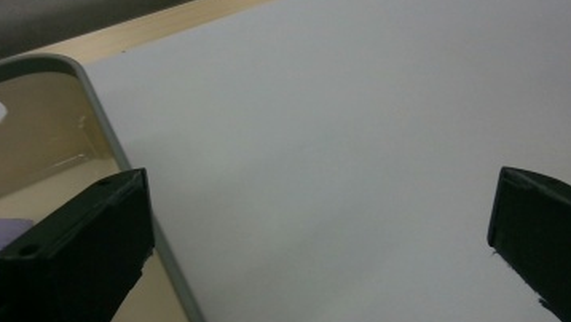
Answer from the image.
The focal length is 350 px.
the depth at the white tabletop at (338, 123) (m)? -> 0.303 m
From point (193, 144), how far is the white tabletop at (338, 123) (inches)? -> 4.9 in
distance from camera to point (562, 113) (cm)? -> 30.9 cm
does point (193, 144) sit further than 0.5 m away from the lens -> no
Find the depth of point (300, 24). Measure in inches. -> 15.9 in
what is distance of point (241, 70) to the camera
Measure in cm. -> 35.0 cm
